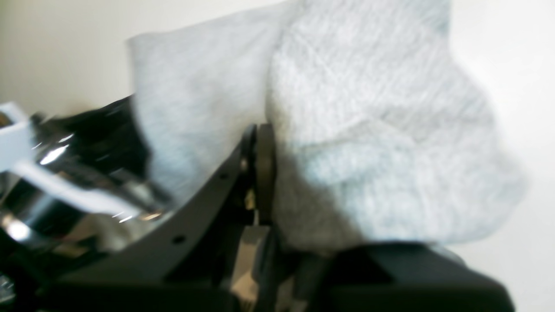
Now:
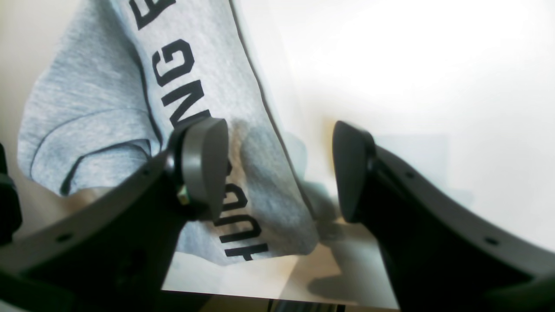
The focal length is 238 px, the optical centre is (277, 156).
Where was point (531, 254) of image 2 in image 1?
on the gripper
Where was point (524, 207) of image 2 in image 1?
[551, 287]
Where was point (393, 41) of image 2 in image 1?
[507, 134]
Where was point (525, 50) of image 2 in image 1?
out of view
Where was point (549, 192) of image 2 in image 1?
out of view
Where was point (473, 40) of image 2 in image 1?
out of view
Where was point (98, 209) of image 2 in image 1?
on the gripper
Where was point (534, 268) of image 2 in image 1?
on the gripper
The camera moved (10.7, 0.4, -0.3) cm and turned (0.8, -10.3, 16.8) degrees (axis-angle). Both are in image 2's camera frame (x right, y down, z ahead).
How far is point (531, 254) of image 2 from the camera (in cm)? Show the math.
Match in image 1: it moves with the camera, so can't triangulate
Depth by eye ≈ 4.8 cm
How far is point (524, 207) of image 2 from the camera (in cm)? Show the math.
Match in image 1: (551, 287)
Lens distortion: too large to triangulate
Depth by eye ≈ 12.6 cm
